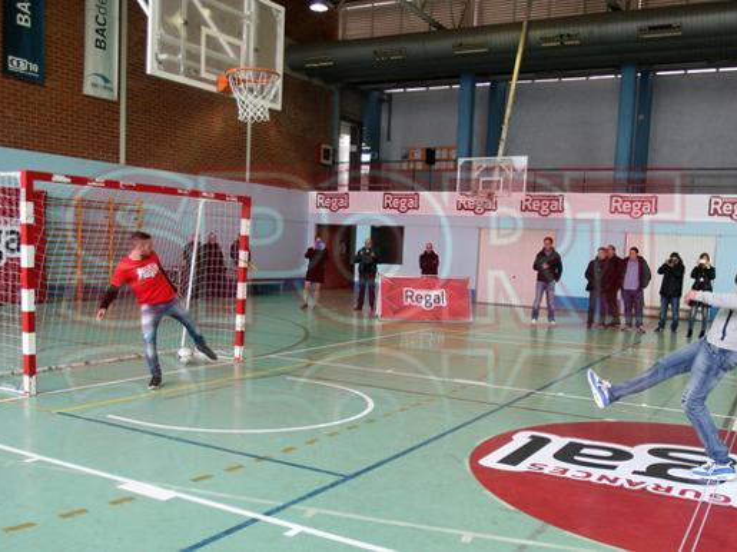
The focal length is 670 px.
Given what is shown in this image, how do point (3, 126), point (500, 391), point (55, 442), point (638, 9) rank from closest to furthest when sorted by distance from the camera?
point (55, 442) < point (500, 391) < point (3, 126) < point (638, 9)

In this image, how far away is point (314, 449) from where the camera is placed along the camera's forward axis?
5884 millimetres

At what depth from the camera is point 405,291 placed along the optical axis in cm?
1704

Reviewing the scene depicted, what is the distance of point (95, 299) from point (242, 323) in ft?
28.9

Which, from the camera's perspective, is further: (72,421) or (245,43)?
(245,43)

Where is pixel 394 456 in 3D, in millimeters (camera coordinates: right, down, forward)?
(220, 1547, 5752)

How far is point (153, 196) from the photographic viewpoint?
755 inches

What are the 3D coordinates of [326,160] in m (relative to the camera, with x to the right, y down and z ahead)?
(-1.63, -4.54, 26.55)

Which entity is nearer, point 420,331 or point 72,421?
point 72,421

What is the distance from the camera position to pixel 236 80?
497 inches

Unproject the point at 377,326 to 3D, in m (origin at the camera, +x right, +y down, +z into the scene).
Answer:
(0.19, 1.14, 15.04)

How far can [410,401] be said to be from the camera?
7.87 metres

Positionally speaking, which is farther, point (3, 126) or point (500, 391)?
point (3, 126)

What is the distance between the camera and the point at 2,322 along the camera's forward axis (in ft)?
42.1

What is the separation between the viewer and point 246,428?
6.51m

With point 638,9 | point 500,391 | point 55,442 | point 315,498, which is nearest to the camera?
point 315,498

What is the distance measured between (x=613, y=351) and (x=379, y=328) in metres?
4.88

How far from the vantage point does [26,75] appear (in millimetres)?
16378

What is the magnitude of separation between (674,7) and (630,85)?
364 centimetres

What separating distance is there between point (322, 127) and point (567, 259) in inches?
428

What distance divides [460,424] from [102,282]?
1323 centimetres

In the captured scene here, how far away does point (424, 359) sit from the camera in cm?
1089

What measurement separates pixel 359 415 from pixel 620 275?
445 inches
